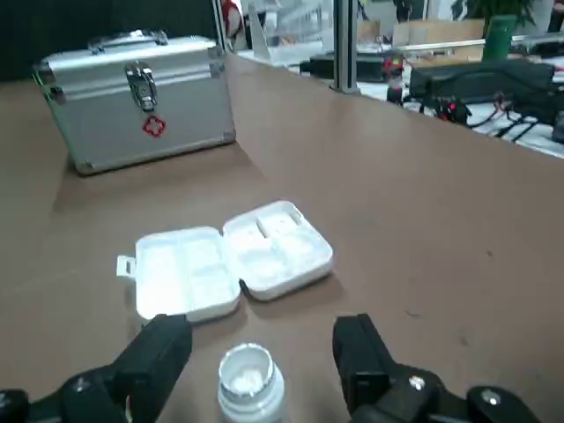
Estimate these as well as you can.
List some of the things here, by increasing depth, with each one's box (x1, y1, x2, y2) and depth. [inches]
- white plastic bottle: [218, 344, 287, 423], 6.2 in
- white pill box: [116, 201, 333, 322], 11.1 in
- cardboard box: [393, 19, 484, 46], 46.5 in
- cardboard box: [357, 20, 380, 43], 60.9 in

